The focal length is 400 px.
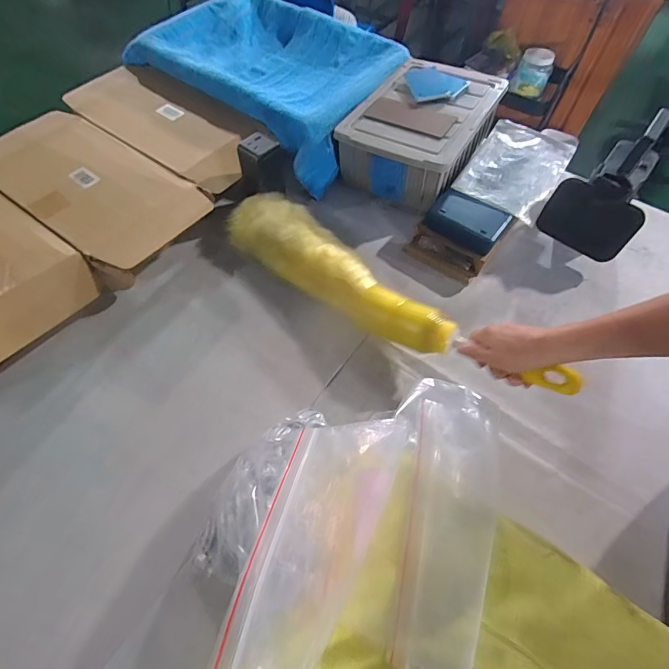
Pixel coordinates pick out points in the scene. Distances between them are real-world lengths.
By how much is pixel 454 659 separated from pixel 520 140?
0.77 meters

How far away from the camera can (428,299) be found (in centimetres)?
66.4

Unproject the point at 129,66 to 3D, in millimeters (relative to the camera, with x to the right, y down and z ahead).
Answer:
(-426, -557, 841)

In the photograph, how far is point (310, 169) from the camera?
729mm

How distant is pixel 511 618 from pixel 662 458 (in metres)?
0.36

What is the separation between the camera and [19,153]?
26.51 inches

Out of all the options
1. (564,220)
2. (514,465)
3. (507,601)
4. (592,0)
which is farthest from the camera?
(592,0)

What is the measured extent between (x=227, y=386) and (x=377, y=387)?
210 millimetres

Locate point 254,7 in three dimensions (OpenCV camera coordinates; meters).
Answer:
(-0.181, -0.742, 0.918)

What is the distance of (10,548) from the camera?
1.483 feet

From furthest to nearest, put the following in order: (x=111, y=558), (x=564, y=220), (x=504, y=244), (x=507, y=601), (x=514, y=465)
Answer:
(x=504, y=244)
(x=564, y=220)
(x=514, y=465)
(x=111, y=558)
(x=507, y=601)

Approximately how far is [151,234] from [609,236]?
708 mm

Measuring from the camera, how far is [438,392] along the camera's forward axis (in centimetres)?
44.7

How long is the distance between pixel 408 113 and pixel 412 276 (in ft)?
0.95

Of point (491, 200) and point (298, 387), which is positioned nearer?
point (298, 387)

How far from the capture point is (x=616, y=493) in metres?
0.51

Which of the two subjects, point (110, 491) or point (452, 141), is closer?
point (110, 491)

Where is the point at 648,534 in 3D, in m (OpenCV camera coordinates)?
(0.372, 0.236, 0.479)

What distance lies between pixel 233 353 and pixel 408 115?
0.50m

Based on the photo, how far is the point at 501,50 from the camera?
164.9cm

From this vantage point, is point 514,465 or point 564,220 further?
point 564,220

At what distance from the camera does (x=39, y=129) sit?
701 millimetres

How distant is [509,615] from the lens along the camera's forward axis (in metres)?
0.34
